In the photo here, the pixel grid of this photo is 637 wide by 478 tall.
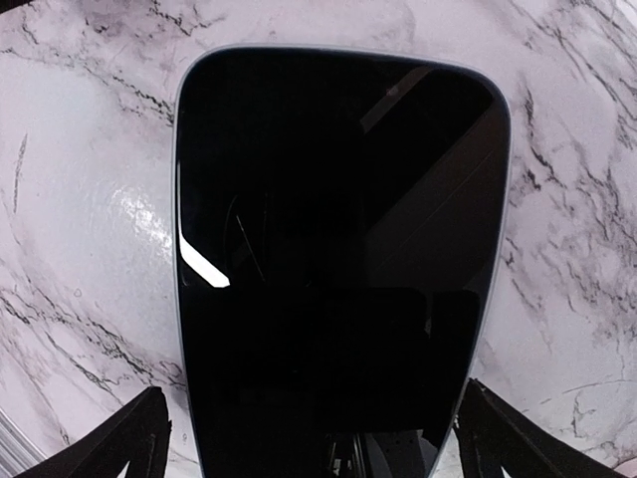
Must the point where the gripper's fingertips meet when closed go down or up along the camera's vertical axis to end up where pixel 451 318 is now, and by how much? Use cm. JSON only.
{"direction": "up", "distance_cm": 2.9}

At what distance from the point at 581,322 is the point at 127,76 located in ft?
0.543

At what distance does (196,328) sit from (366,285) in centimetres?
4.9

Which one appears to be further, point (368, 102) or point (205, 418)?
point (205, 418)

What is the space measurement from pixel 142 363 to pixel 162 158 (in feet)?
0.216

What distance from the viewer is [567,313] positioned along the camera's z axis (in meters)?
0.089

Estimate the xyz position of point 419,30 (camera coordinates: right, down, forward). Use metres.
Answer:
(0.030, -0.056, 0.079)

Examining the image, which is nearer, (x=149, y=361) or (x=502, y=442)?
(x=502, y=442)

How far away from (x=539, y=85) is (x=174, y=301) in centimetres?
12.5

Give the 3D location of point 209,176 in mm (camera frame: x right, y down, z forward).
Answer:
(-25, -15, 80)

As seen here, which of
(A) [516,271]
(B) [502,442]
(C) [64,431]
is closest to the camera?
(B) [502,442]

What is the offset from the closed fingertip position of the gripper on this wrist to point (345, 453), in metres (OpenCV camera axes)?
(0.010, 0.017, 0.000)

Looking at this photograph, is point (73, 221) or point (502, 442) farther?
point (73, 221)

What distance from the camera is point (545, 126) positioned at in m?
0.080

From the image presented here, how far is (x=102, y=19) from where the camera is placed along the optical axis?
81 millimetres

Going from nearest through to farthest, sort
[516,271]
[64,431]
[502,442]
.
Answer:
[502,442] < [516,271] < [64,431]

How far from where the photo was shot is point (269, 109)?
0.076 meters

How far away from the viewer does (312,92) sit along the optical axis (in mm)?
76

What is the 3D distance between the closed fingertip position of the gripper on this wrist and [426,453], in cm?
4.4

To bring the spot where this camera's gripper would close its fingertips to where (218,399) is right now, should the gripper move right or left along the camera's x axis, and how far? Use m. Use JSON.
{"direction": "left", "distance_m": 0.029}

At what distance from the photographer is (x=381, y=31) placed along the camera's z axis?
0.260 ft

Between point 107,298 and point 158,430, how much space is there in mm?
44

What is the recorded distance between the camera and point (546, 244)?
0.086 m

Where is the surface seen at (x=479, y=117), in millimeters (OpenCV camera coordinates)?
(44, -31, 78)

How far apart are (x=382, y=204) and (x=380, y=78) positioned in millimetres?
31

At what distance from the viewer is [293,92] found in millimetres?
75

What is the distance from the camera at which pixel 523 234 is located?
0.086 m
